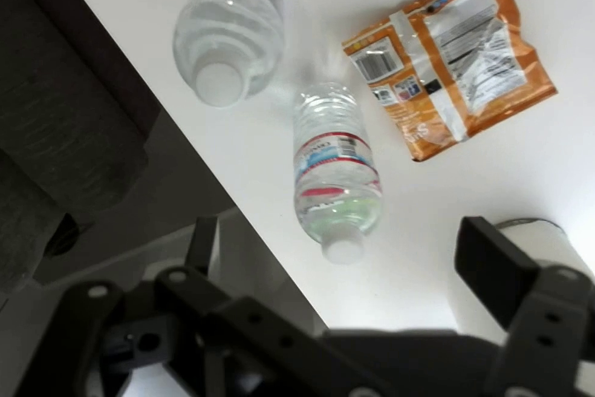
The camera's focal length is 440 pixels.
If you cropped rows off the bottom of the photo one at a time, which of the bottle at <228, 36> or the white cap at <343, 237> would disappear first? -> the white cap
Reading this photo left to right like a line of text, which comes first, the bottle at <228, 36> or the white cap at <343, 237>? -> the bottle
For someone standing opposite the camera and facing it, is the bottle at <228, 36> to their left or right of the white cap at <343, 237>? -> right
